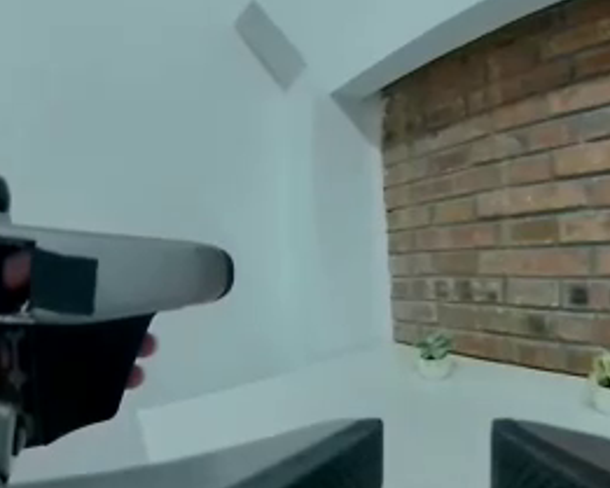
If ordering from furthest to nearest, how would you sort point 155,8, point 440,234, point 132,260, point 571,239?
point 155,8, point 440,234, point 571,239, point 132,260

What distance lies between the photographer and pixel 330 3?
0.875 m

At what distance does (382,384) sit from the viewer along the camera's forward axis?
2.045 feet

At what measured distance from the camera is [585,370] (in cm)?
44.9

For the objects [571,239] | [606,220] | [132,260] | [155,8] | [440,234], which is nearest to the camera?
[132,260]

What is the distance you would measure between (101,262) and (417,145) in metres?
0.819

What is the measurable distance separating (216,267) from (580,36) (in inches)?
27.29

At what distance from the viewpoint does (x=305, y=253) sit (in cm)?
88.1

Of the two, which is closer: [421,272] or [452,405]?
[452,405]

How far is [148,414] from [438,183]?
74.1cm

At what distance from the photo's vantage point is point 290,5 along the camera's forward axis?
856 mm

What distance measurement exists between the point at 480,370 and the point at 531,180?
0.382m

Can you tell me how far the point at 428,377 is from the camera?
1.955ft

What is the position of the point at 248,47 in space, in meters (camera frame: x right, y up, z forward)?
(-0.180, 0.535, 0.948)

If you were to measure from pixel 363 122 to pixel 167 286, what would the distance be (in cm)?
89.3

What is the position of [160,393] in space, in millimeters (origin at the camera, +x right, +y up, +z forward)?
(-346, -334, 808)

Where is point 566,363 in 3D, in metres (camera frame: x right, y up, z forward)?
(0.440, -0.218, 0.481)

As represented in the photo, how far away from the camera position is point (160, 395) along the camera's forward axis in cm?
80.8

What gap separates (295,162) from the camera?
922 millimetres

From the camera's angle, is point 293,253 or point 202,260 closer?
point 202,260

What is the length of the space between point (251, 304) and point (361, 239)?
1.056 ft

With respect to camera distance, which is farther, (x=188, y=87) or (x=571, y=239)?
(x=188, y=87)

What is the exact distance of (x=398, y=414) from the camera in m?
0.493
